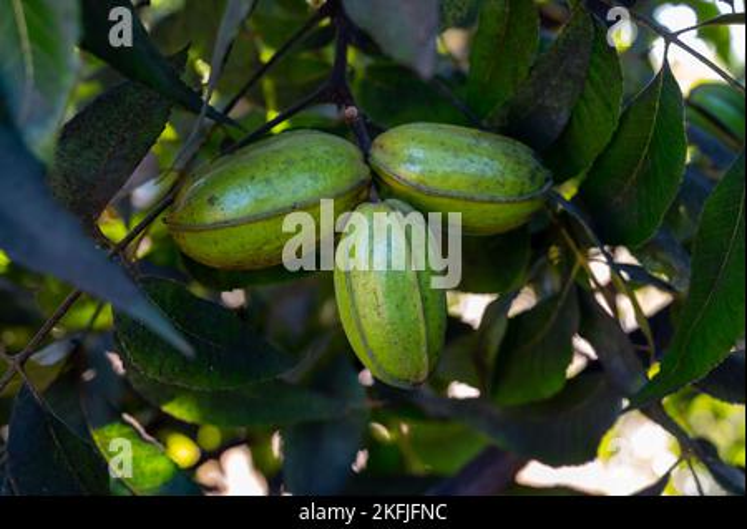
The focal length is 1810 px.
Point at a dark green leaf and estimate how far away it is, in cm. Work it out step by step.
Position in the image: (241, 403)
Opposite edges: (133, 387), (346, 410)
Size in pixels = √((346 − 133)² + (410 − 387)²) = 214 px
Actual size ≈ 6.2 cm
Distance from the camera = focal length × actual size ÷ size in pixels = 1810 × 6.2 ÷ 214 = 52.4 cm
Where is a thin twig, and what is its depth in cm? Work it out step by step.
Position in the image: (278, 57)
Opposite edges: (223, 111), (327, 7)
Size in pixels = √((327 − 223)² + (111 − 7)²) = 147 px
Actual size ≈ 4.2 cm
Distance from the camera = focal length × actual size ÷ size in pixels = 1810 × 4.2 ÷ 147 = 51.7 cm
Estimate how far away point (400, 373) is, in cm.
43.5
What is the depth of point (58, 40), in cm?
35.7
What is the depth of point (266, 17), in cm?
59.5
